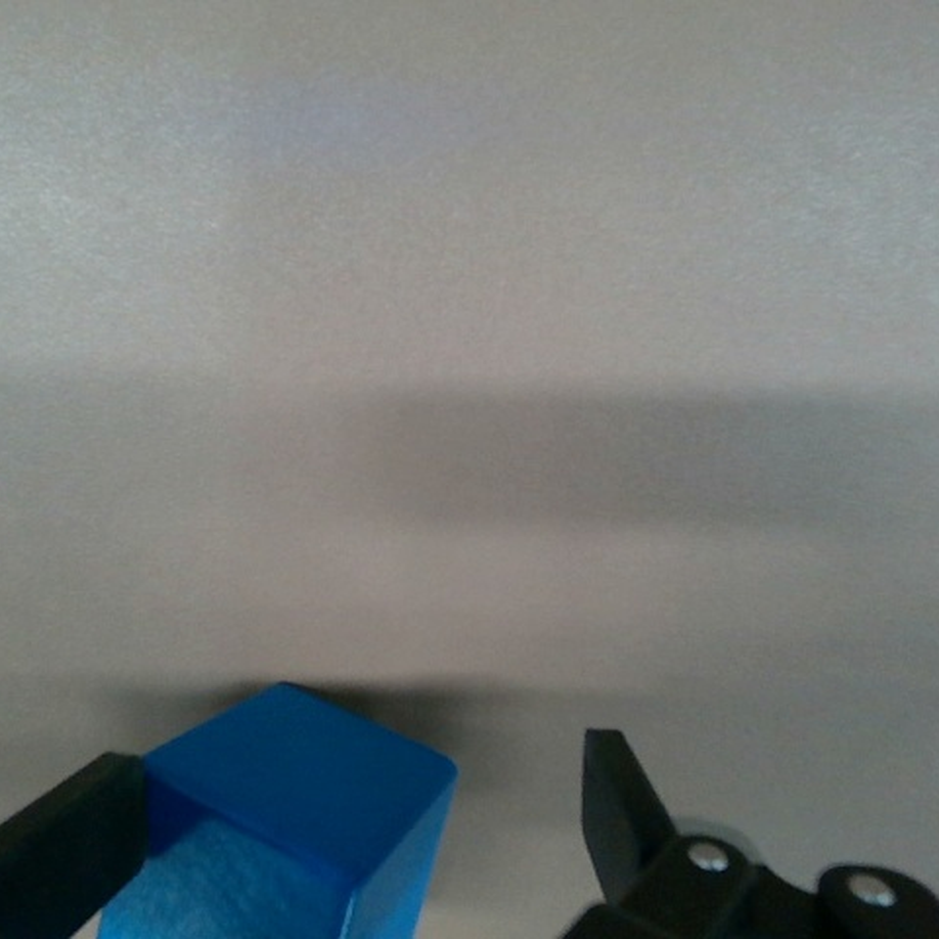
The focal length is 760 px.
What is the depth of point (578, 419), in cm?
16.9
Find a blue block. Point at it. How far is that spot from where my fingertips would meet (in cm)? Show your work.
Where the fingertips would meet: pixel (369, 748), depth ≈ 16.4 cm
Blue block: pixel (294, 812), depth ≈ 14.0 cm
Ahead = object depth - fingertip depth = 14.0 - 16.4 = -2.4 cm
Right of the fingertips ≈ -1.2 cm
Down from the fingertips ≈ 0.3 cm
Straight-line distance = √(ahead² + right² + down²) = √((-2.4)² + (-1.2)² + 0.3²) = 2.7 cm
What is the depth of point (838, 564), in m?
0.177
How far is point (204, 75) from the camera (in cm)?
15.4
